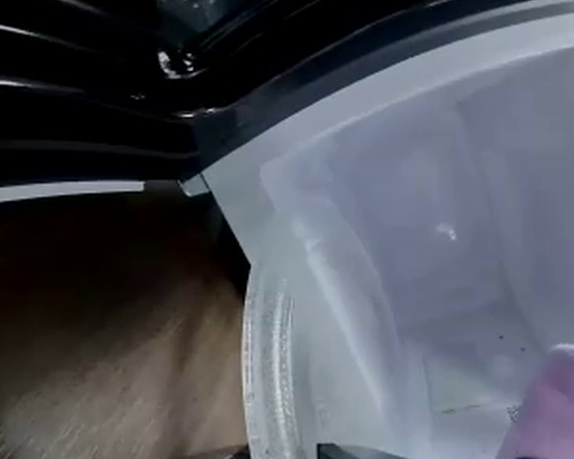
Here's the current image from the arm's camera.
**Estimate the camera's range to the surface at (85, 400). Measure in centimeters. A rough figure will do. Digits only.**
7

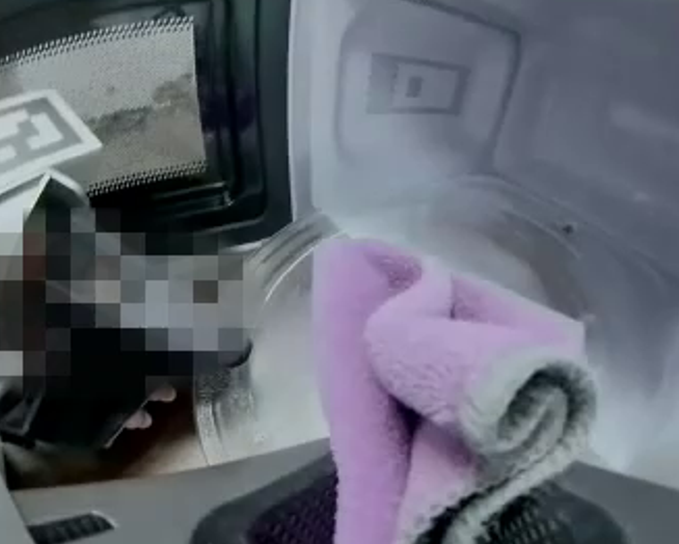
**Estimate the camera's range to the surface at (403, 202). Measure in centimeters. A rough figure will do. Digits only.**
29

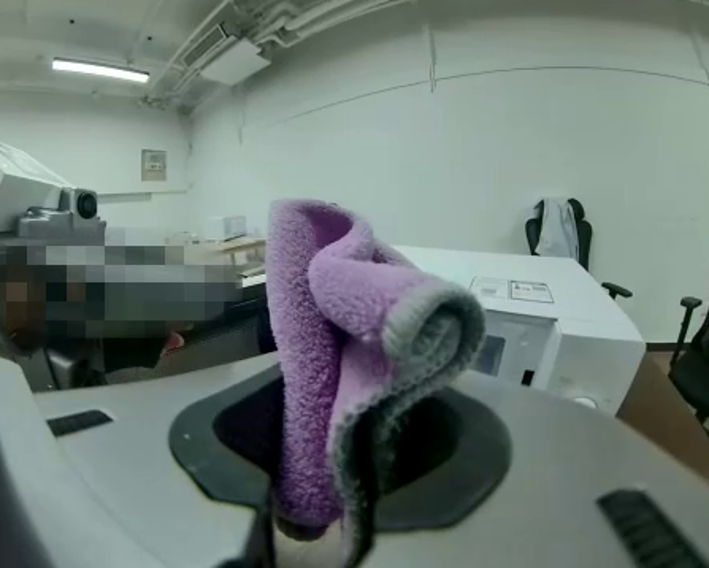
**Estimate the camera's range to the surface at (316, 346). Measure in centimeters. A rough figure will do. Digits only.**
9

